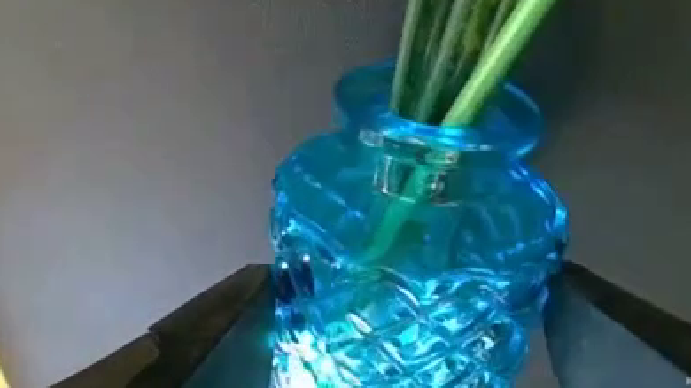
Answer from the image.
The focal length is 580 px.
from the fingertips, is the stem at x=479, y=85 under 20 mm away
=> no
